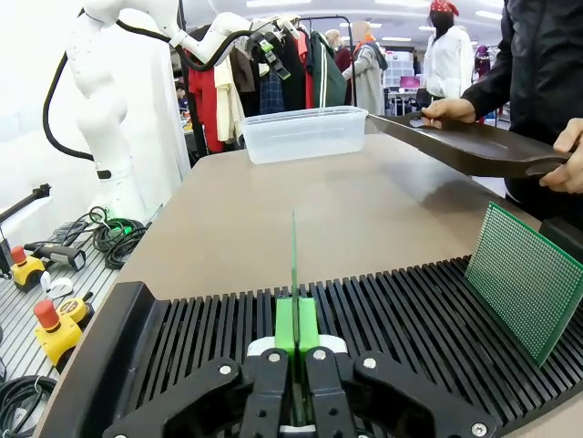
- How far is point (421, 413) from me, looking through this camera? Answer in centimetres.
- The camera is 7.7cm from point (421, 413).
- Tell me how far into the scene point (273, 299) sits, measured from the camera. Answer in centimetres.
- Its depth is about 28.6cm.
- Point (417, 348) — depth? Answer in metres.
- Point (417, 348) sits about 0.208m away.
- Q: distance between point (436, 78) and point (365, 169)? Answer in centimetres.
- Around 189.5cm, point to point.
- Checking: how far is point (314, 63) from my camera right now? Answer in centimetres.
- Looks like 175.1cm.
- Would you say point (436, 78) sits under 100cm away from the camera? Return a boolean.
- False
